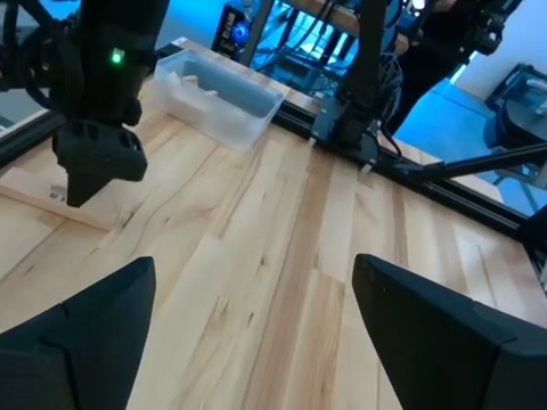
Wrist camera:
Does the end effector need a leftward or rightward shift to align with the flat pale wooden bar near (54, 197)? Left.
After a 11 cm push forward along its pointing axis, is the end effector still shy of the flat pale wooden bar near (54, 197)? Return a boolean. True
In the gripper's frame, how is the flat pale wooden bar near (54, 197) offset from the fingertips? Left: 18.4 cm, down: 6.4 cm, forward: 26.7 cm.
